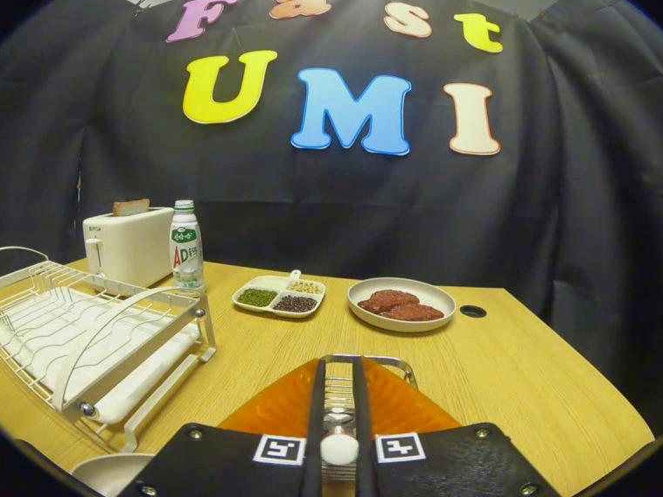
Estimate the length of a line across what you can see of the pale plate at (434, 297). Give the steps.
Physical span ≈ 19.3 cm
Opposite edges: (347, 297), (454, 312)
Apparent span = √((454 - 347)² + (312 - 297)²) = 108 px
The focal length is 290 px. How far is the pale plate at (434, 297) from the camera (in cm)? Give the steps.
Depth = focal length × physical span / apparent span = 290 × 19.3 / 108 = 51.8 cm
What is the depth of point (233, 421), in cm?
7.9
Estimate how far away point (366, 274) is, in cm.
81.8
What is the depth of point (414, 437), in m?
0.067
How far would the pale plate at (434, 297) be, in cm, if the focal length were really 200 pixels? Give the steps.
Depth = focal length × physical span / apparent span = 200 × 19.3 / 108 = 35.7 cm
